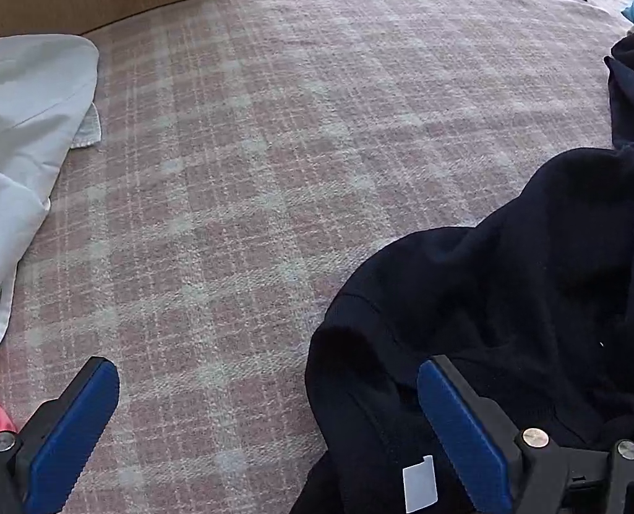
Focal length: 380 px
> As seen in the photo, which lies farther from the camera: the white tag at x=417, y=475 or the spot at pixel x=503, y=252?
spot at pixel x=503, y=252
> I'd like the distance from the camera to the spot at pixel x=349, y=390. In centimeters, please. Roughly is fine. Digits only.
15
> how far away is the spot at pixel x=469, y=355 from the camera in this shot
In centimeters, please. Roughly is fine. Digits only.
16
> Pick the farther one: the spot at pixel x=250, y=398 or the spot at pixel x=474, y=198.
spot at pixel x=474, y=198
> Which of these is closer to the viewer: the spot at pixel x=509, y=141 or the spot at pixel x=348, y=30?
spot at pixel x=509, y=141
